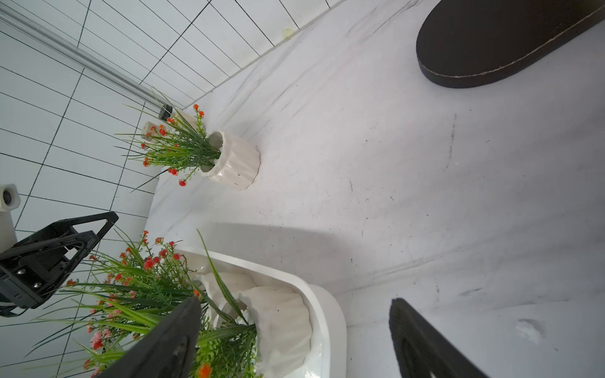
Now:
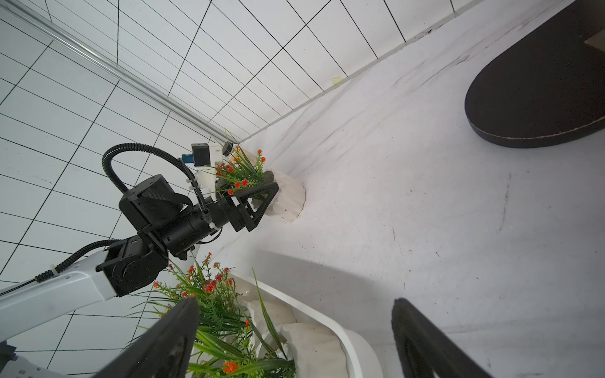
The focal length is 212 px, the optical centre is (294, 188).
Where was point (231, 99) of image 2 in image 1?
[165, 53]
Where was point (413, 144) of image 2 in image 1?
[367, 94]
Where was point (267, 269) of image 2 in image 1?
[224, 241]
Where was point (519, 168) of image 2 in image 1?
[463, 108]
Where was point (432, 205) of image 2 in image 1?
[386, 153]
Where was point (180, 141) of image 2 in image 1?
[103, 107]
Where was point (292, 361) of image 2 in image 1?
[253, 325]
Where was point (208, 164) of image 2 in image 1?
moved
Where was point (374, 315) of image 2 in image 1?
[334, 267]
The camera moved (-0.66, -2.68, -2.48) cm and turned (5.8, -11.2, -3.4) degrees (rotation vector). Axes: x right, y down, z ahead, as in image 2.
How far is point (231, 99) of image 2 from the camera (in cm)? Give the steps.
In image 1: (165, 53)
Lens distortion: small, but non-square pixels can throw off triangulation
Depth by eye ≈ 70.8 cm
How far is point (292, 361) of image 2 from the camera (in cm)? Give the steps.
In image 1: (253, 325)
Lens distortion: small, but non-square pixels can throw off triangulation
Depth by eye ≈ 22.3 cm
